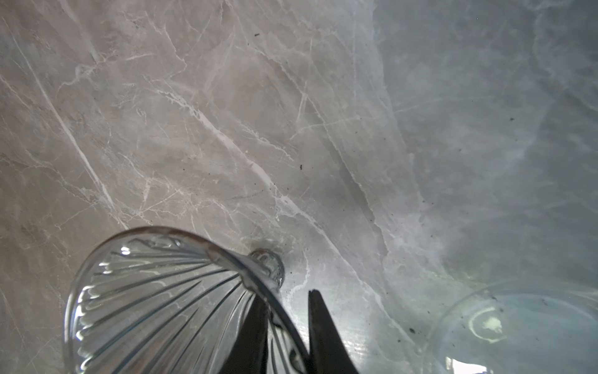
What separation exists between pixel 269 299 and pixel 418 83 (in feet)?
0.459

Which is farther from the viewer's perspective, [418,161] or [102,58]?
[102,58]

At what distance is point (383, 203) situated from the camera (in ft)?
0.427

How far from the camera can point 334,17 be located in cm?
13.2

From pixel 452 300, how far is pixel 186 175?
0.197m

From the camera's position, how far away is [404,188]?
12.7cm

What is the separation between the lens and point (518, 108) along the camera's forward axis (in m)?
0.110

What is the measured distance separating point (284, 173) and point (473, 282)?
0.417 ft

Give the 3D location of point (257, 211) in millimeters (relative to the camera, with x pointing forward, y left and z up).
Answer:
(153, 25, -20)

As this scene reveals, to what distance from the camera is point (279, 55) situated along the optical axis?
5.59 inches

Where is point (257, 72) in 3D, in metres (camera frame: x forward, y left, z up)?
(0.147, 0.024, 0.071)

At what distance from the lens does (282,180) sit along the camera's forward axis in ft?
0.481

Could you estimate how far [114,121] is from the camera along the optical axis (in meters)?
0.184

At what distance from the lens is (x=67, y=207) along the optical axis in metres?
0.207

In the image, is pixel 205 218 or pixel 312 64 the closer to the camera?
pixel 312 64

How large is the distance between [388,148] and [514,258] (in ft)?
0.284

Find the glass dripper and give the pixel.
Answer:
[155,291]

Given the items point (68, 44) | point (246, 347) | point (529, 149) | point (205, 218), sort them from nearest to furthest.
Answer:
point (246, 347)
point (529, 149)
point (205, 218)
point (68, 44)
